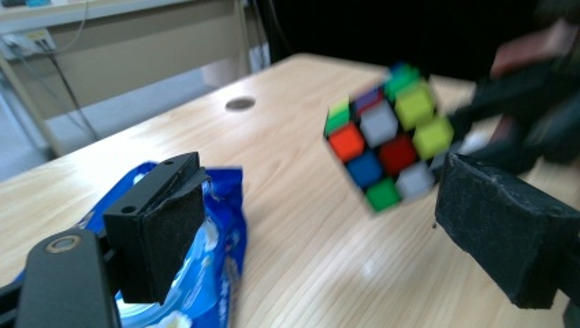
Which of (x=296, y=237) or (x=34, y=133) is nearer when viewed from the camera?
(x=296, y=237)

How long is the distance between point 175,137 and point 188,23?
1.389 metres

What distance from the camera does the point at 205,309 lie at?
198mm

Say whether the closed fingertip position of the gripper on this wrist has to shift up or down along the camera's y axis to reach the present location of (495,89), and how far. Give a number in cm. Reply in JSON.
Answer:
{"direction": "up", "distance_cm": 5.5}

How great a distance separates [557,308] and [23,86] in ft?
5.226

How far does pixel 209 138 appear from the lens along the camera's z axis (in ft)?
1.324

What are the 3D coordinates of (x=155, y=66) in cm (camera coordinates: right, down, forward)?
(-68.2, -49.6, 149.9)

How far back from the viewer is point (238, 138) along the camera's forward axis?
1.305 ft

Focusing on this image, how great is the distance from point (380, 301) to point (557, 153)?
0.138 metres

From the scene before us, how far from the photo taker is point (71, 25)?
1191 mm

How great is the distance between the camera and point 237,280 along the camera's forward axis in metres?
0.218

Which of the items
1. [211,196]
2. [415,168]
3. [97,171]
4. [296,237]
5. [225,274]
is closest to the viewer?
[415,168]

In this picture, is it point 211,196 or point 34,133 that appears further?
point 34,133

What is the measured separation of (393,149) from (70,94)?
1.495 metres

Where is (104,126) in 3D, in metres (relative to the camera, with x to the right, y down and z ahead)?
(-1.067, -0.217, 1.701)

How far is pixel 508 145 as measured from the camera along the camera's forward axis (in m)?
0.135

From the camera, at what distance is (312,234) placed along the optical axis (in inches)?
10.17

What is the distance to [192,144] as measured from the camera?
396mm

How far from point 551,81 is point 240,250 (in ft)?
0.767

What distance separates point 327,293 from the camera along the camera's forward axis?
0.214 m

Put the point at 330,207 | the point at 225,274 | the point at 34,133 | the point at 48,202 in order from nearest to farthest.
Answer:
the point at 225,274, the point at 330,207, the point at 48,202, the point at 34,133

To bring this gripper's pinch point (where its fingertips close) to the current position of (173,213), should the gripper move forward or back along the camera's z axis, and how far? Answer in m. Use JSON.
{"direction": "back", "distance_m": 0.035}

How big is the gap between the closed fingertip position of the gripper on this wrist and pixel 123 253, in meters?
0.067

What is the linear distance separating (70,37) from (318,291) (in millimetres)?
1478

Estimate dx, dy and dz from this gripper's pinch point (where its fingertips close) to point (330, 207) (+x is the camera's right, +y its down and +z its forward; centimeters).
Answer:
(2.9, 3.4, 16.9)

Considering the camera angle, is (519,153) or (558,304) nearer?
(519,153)

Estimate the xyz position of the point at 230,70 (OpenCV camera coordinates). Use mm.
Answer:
(-400, -633, 2003)
